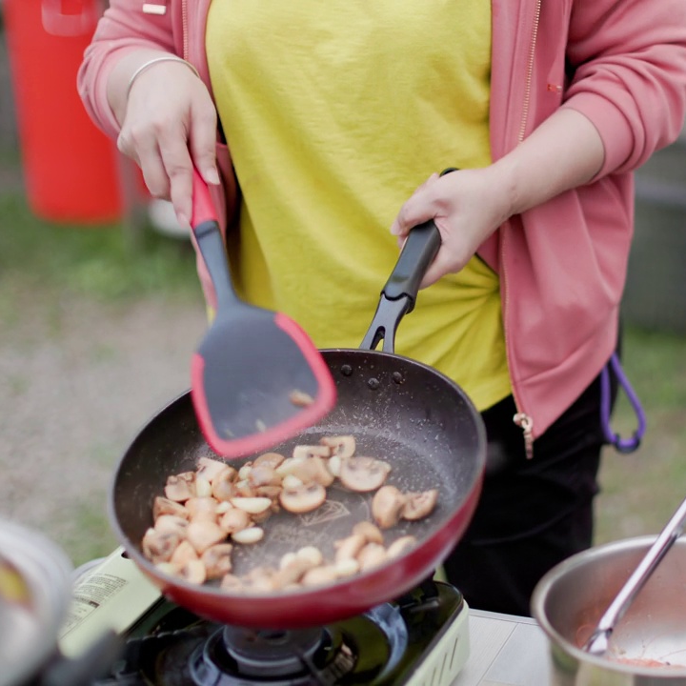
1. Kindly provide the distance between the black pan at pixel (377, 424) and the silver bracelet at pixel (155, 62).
My estimate is 0.35 metres.
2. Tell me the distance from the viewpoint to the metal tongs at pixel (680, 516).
Estimated at 1.23 metres.
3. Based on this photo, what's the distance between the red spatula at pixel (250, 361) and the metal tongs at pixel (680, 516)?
Best guess: 0.33 metres.
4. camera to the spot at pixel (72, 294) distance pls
About 3.51 metres from the camera.
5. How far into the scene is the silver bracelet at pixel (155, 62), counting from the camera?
1.44 metres.
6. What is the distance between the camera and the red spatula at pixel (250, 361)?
1.28 metres or so.
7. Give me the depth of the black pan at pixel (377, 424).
Depth: 1.38 metres.
